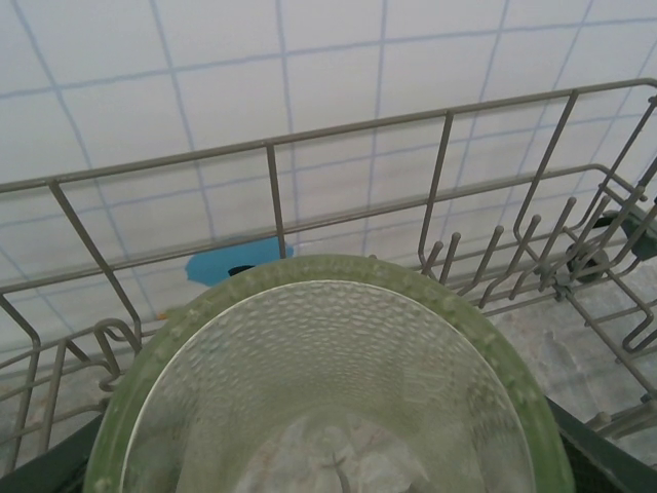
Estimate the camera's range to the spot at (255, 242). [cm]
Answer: 32.9 centimetres
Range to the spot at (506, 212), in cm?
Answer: 37.2 centimetres
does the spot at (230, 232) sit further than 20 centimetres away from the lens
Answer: yes
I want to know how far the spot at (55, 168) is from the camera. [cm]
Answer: 24.6 centimetres
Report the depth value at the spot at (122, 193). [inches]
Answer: 10.6 inches
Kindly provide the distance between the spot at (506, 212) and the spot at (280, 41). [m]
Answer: 0.255 metres
